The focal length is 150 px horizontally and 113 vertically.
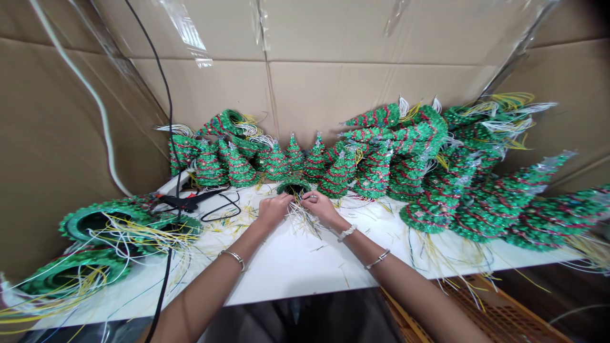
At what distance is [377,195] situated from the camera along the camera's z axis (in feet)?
1.52

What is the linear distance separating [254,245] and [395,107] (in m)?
0.66

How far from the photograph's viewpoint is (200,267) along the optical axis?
11.61 inches

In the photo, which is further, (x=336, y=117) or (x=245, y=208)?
(x=336, y=117)

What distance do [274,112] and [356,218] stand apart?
51.9 centimetres

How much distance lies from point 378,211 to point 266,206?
311 millimetres

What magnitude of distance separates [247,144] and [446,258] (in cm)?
61.6

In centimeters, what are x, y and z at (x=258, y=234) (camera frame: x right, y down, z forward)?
(-9.7, 17.7, 32.3)

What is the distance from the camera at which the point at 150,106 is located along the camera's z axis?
1.458 ft

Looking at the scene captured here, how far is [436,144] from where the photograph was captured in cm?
46.6

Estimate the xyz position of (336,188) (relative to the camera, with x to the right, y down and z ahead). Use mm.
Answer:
(100, 65, 454)

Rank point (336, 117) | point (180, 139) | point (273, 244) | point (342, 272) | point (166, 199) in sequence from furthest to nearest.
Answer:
point (336, 117) → point (180, 139) → point (166, 199) → point (273, 244) → point (342, 272)

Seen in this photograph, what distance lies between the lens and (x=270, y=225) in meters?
0.34

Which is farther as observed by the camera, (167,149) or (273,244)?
(167,149)

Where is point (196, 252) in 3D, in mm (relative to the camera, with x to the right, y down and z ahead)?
(-222, 223, 311)

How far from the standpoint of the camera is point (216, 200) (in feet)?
1.53

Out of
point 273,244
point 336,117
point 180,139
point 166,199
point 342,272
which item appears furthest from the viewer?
point 336,117

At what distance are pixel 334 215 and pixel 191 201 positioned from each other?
0.41 meters

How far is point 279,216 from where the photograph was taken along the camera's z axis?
14.10 inches

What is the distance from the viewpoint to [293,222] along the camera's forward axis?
390 millimetres

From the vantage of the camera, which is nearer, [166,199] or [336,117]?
[166,199]

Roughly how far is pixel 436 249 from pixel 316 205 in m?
0.29

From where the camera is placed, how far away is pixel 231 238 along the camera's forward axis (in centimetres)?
35.2
